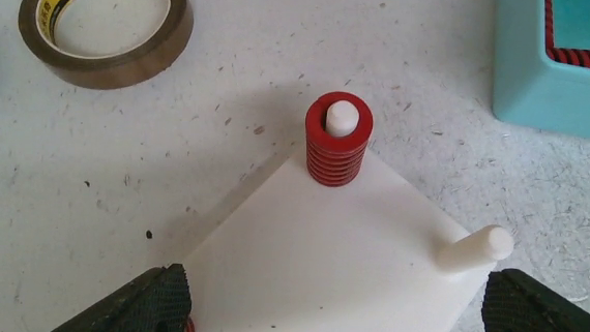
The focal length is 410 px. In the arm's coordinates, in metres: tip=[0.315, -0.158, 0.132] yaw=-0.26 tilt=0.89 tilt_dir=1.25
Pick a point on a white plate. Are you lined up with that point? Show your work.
White plate: pixel (310, 270)
Where the gripper would land if lowered straight down: (324, 319)
Gap right in the image: about -0.008 m
Gap up in the image: about 0.024 m
Image right, in the arm's axes = (cos(yaw), sin(yaw)) = (cos(-0.26), sin(-0.26)) = (0.966, -0.257)
Image up, in the arm's axes = (-sin(yaw), cos(yaw)) = (0.257, 0.966)
Move = gap right * image right + gap up * image up = -0.008 * (0.966, -0.257) + 0.024 * (0.257, 0.966) = (-0.002, 0.025) m
Target = tip + move = (0.315, -0.158) + (-0.002, 0.025) = (0.313, -0.133) m
Distance to move = sqrt((-0.002)^2 + 0.025^2) = 0.025 m
Lined up (within 0.02 m)? 0.025 >= 0.02, so no
